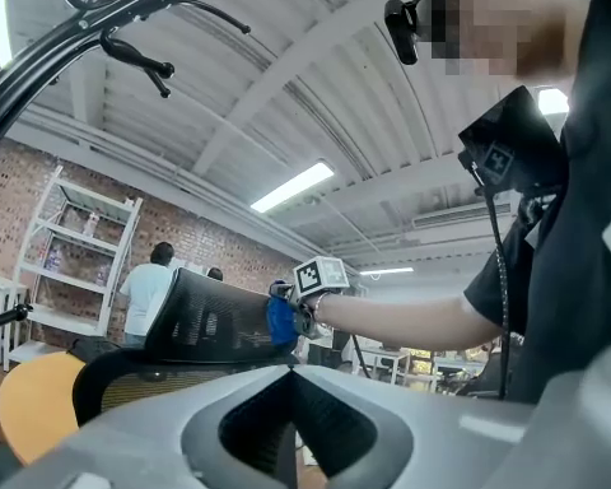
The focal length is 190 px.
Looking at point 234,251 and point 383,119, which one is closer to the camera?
point 383,119

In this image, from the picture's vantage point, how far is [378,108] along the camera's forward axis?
1.632 meters

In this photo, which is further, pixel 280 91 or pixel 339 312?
pixel 280 91

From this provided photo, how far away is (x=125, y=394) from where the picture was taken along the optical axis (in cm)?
14.2

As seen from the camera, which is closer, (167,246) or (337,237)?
(167,246)

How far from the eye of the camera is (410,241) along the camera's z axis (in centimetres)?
343.0

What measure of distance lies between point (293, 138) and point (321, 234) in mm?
2205

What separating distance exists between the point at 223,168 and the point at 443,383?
506.6 centimetres

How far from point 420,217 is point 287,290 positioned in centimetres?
291.7

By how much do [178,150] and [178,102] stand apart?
0.785m

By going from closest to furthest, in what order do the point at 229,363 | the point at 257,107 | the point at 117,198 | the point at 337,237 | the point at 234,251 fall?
the point at 229,363, the point at 257,107, the point at 117,198, the point at 234,251, the point at 337,237

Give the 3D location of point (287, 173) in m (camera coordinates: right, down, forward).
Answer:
(-0.241, -0.980, 2.599)

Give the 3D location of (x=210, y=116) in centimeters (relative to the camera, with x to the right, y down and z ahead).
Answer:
(-99.9, -145.3, 180.3)

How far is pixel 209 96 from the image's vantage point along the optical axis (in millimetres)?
1570

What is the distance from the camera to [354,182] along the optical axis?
2.635 meters

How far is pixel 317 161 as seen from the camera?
5.355ft

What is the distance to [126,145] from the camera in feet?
5.283

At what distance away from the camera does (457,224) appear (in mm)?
2429

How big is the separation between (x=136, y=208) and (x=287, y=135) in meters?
1.805

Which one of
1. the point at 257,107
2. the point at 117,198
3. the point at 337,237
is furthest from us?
the point at 337,237

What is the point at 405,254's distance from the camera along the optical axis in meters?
4.111

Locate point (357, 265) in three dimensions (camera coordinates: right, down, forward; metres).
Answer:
(1.263, 0.499, 4.640)

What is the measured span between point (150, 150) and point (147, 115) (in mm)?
660
